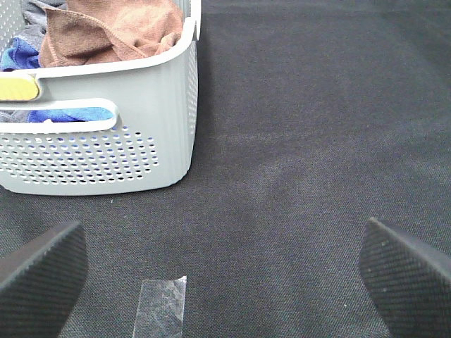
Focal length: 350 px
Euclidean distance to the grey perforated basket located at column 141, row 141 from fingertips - 246mm
